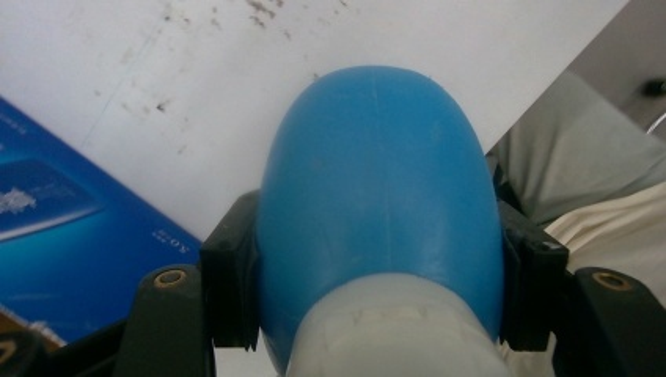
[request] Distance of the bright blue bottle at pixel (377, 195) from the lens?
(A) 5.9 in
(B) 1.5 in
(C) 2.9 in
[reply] (C) 2.9 in
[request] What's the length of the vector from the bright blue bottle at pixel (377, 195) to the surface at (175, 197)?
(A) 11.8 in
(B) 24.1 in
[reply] (A) 11.8 in
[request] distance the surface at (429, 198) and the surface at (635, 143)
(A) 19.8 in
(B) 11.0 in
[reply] (A) 19.8 in
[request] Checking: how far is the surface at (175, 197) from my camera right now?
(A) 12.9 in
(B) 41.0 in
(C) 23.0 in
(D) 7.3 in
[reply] (A) 12.9 in
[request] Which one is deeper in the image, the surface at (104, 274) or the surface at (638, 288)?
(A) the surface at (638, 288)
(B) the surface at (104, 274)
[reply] (B) the surface at (104, 274)
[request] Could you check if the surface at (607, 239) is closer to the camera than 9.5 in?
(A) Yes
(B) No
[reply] (B) No
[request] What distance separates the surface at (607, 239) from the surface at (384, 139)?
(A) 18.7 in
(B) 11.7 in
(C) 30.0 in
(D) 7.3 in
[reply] (A) 18.7 in
